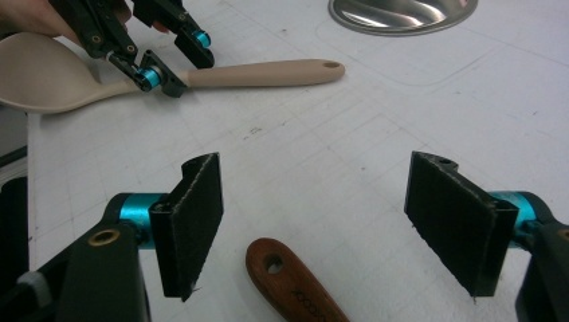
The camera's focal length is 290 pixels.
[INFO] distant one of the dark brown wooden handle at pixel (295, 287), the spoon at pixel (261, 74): The spoon
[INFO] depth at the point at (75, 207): 19.7 cm
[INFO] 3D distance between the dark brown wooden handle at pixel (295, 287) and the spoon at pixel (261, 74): 16.8 cm
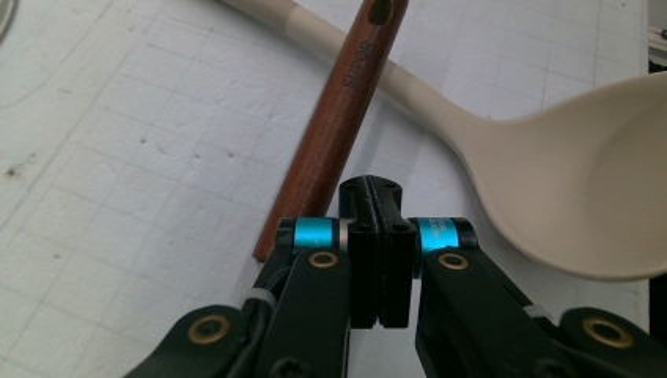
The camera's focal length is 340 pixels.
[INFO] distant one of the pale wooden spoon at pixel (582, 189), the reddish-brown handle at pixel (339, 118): The pale wooden spoon
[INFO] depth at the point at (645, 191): 12.1 cm
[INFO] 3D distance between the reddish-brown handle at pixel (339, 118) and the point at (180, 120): 7.9 cm
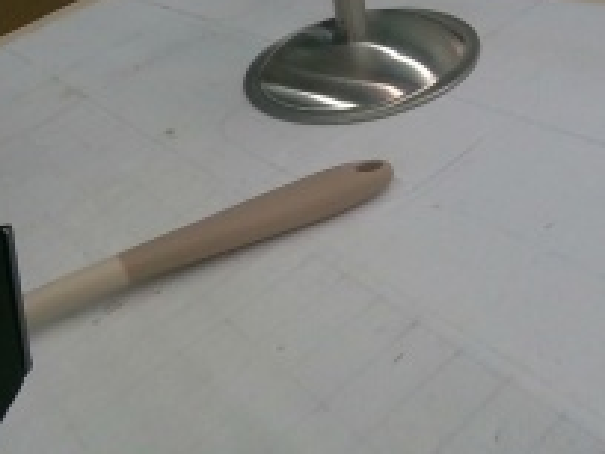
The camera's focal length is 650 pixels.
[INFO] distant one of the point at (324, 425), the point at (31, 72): The point at (31, 72)
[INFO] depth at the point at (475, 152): 31.1 cm
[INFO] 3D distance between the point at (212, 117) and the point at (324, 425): 23.3 cm
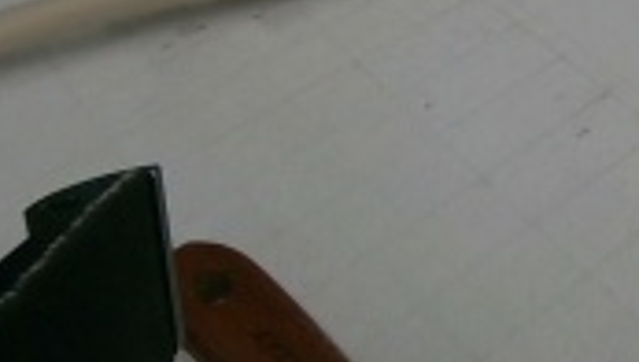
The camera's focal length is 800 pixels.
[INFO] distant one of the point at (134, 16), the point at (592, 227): The point at (134, 16)
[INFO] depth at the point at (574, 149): 20.7 cm
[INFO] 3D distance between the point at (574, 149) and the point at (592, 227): 2.6 cm
